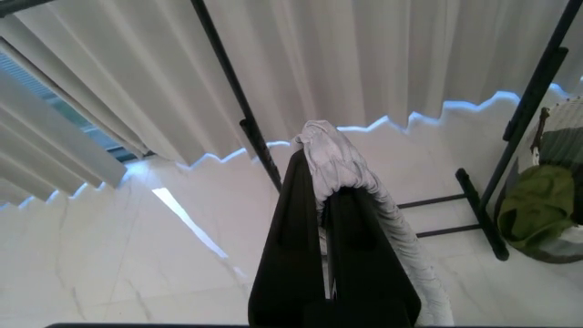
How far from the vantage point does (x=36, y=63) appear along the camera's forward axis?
4.145 feet

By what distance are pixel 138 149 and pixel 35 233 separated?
30.98 inches

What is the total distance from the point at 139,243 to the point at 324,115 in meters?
1.160

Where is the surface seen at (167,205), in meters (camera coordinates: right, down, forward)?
(-0.679, 0.211, 1.625)

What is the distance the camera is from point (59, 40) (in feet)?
3.857

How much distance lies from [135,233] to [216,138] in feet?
2.191

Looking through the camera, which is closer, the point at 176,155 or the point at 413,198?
the point at 413,198

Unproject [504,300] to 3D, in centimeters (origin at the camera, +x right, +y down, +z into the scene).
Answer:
(73.9, 45.8, 101.1)

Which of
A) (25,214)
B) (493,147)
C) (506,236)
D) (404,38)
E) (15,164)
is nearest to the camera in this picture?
(506,236)

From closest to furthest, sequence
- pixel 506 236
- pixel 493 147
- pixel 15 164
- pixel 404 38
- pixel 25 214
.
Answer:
pixel 506 236 < pixel 404 38 < pixel 493 147 < pixel 15 164 < pixel 25 214

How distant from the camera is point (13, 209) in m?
1.910

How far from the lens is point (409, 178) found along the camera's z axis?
137.4cm

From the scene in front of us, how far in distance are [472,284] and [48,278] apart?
198.6cm

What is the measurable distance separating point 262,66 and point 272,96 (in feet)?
0.532

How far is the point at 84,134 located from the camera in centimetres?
158.7

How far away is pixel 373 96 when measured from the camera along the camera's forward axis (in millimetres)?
1443

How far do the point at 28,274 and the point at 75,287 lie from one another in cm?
35.5

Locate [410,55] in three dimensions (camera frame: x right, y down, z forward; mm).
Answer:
(512, -479, 1249)

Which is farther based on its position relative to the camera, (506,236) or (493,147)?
(493,147)

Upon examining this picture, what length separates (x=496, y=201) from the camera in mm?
1145

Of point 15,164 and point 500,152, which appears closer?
point 500,152

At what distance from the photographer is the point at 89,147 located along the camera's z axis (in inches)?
64.23

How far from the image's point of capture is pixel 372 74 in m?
1.342
